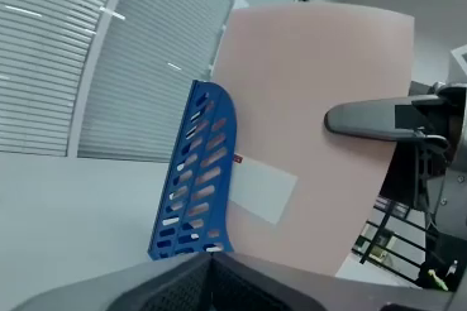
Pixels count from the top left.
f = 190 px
Operator: what is distance of the white label @ (262,192) to the camera
A rough figure will do.
Robot: 20 centimeters.
Operator: Give your best guess for how wide the white label @ (262,192) is. A rough figure will do.
Robot: 7 centimeters.
